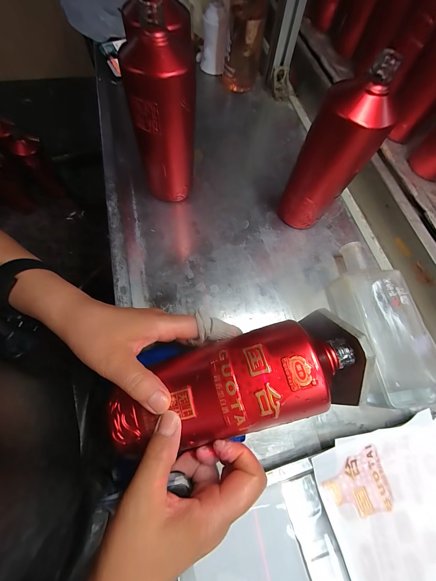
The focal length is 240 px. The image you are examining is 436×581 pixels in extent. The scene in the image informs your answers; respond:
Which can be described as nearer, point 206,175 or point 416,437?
point 416,437

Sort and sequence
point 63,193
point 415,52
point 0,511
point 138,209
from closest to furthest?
point 0,511 < point 138,209 < point 415,52 < point 63,193

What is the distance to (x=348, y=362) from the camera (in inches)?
8.41

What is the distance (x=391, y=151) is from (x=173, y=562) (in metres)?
0.664

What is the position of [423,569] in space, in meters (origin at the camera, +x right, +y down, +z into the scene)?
(0.214, 0.291, 0.247)

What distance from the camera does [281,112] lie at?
0.557 metres

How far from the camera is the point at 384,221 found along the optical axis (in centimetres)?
44.1

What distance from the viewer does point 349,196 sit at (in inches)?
19.25

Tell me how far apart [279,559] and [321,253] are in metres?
0.388

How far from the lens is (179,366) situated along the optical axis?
0.212 metres

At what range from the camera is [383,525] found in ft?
0.850

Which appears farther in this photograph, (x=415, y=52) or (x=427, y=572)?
(x=415, y=52)

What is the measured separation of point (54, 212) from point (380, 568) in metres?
1.104

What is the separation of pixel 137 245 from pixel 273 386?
0.288m

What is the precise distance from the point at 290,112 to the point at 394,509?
726 mm

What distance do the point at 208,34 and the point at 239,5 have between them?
98 millimetres

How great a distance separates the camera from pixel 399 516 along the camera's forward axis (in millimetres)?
262

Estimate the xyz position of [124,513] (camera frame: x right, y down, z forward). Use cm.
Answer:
(-5.9, 14.0, 14.9)

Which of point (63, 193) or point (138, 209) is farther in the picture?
point (63, 193)

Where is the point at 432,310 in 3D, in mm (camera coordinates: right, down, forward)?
(343, 31, 378)

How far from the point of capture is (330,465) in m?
0.268

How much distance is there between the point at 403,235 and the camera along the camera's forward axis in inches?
16.18

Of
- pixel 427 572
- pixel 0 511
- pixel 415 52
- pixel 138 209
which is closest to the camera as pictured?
pixel 0 511
